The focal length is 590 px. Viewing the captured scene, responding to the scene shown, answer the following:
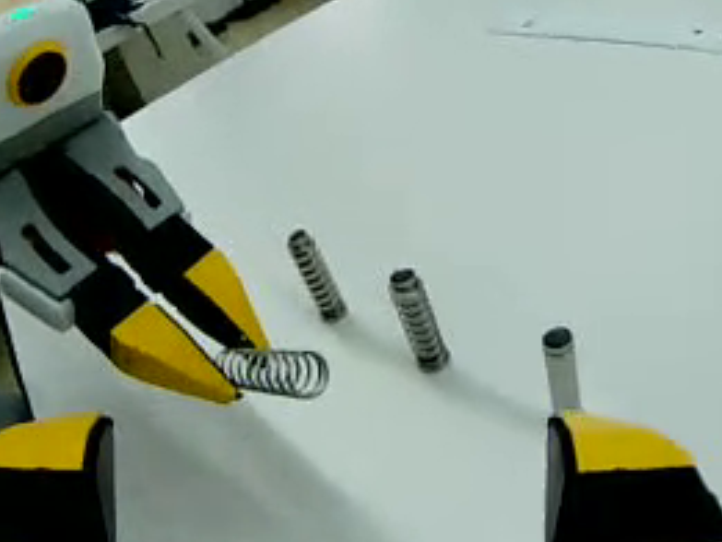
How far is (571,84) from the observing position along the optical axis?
1.522 feet

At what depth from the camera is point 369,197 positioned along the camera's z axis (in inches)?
17.25

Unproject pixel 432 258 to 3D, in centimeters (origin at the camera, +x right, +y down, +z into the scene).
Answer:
(4.4, -0.7, 36.0)

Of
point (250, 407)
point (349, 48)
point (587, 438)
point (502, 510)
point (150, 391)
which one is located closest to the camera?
point (587, 438)

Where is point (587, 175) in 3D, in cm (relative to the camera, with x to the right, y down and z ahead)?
(15.2, -5.9, 36.7)

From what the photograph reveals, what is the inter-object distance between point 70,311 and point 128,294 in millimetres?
24

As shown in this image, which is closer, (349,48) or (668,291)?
(668,291)

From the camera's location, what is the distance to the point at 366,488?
0.254 metres

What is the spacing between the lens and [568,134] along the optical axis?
0.411 meters

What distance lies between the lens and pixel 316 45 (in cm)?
79.4

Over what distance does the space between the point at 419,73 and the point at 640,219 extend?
13.48 inches

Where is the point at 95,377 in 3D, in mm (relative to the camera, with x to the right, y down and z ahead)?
(-180, 80, 371)

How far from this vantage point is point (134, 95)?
9.957ft

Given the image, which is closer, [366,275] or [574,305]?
[574,305]

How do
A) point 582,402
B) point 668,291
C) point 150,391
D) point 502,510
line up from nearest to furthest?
1. point 502,510
2. point 582,402
3. point 668,291
4. point 150,391

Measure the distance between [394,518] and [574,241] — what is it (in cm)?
18.6

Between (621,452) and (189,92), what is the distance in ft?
2.785

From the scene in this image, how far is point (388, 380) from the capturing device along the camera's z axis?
0.300m

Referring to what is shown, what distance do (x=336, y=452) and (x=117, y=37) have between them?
2187 mm

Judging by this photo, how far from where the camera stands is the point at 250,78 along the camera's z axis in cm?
76.9

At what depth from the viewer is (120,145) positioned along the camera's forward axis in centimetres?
24.2

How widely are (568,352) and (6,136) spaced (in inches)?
8.95
